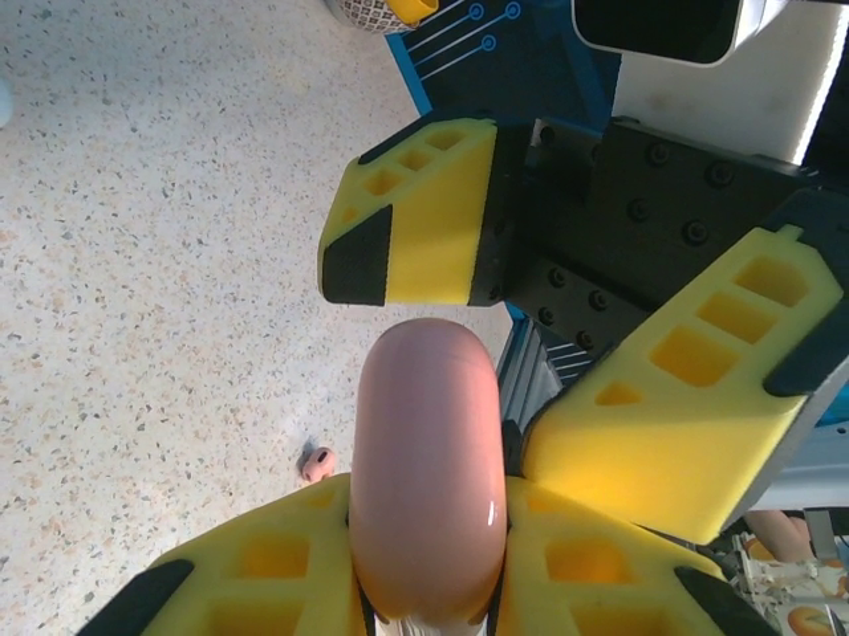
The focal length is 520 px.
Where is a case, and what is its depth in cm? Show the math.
Location: (427, 464)
Edge pixels: (350, 477), (504, 477)
Size in the image = 504 - 350 = 154 px
Physical size ≈ 2.0 cm
Distance from the camera = focal length × physical size / size in the image = 520 × 2.0 / 154 = 6.8 cm
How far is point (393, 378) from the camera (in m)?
0.070
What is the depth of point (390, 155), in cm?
14.1
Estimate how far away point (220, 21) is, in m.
0.357
